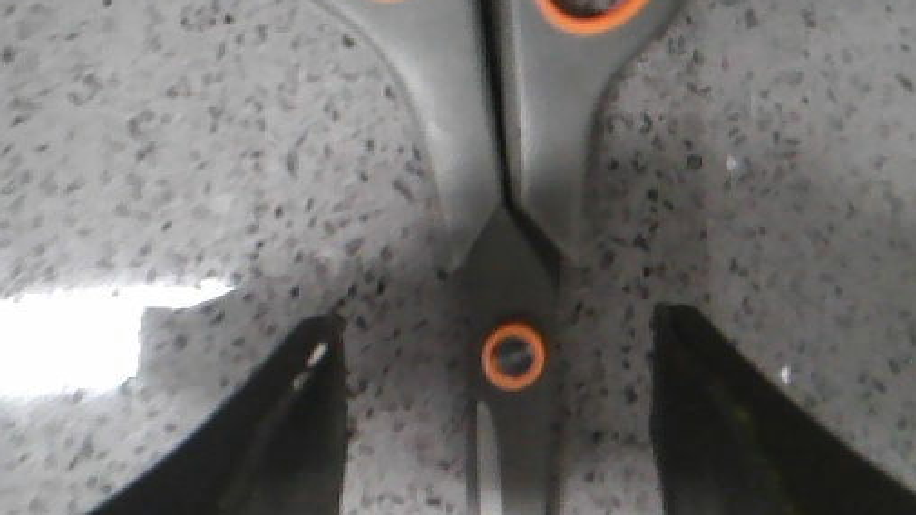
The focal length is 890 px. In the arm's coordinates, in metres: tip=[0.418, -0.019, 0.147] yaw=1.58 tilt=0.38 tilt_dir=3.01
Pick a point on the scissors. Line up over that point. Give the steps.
Scissors: pixel (501, 73)
Going straight down, the gripper lands at: (490, 322)
Error right in the picture ~ 0.003 m
Error up in the picture ~ 0.043 m
Picture right, in the arm's axes = (cos(yaw), sin(yaw)) = (cos(1.58), sin(1.58)) = (-0.009, 1.000)
Picture up, in the arm's axes = (-sin(yaw), cos(yaw)) = (-1.000, -0.009)
Move = error right * picture right + error up * picture up = 0.003 * (-0.009, 1.000) + 0.043 * (-1.000, -0.009) = (-0.043, 0.003) m
Target = tip + move = (0.418, -0.019) + (-0.043, 0.003) = (0.375, -0.016) m
Length of the move = sqrt((-0.043)**2 + 0.003**2) = 0.043 m
Lined up before the move (within 0.02 m)? 0.043 >= 0.02, so no
